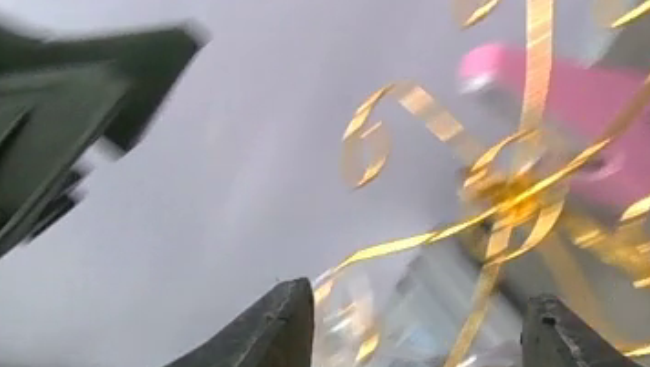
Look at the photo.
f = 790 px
Q1. What's the depth to the spot at (41, 84)?
A1. 30.0 centimetres

Q2. distance from camera to the spot at (52, 146)?
A2. 30.4 centimetres

Q3. Which lies at a shorter distance from the camera: the spot at (302, 309) or the spot at (203, 210)?
A3. The spot at (302, 309)

Q4. Out of the spot at (391, 201) and the spot at (534, 272), which is closer in?
A4. The spot at (534, 272)

Q5. From the camera, how far is the spot at (455, 148)?
A5. 86.6 centimetres

